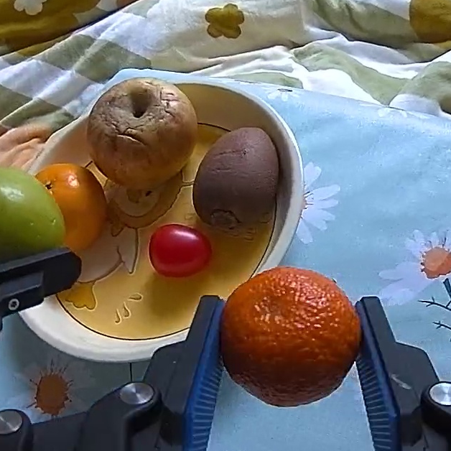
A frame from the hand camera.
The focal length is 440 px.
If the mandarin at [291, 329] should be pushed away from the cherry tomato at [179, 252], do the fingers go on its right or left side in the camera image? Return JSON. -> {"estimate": "left"}
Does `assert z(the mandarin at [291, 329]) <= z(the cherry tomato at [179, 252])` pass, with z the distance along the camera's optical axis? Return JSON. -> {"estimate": "yes"}
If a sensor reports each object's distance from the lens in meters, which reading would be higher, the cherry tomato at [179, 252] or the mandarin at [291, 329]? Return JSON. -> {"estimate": "the cherry tomato"}
